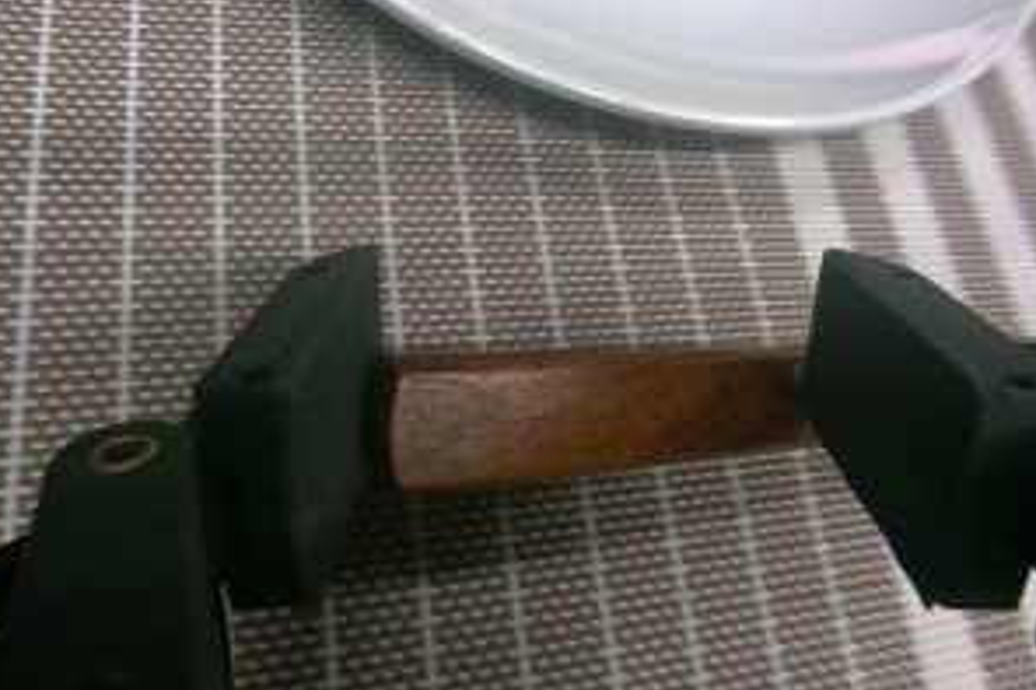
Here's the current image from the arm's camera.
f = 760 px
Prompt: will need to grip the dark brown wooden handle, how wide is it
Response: 1.6 centimetres

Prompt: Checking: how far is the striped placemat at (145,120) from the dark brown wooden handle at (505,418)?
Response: 7.5 centimetres

